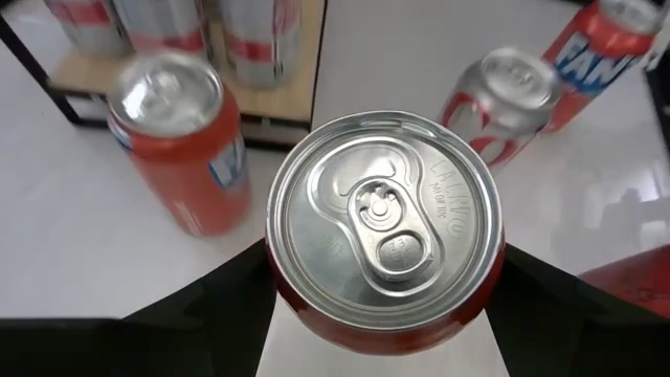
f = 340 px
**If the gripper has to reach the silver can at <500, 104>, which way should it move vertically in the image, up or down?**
up

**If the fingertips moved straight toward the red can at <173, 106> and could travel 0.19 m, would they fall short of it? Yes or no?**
no

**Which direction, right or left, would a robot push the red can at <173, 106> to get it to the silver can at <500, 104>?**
right

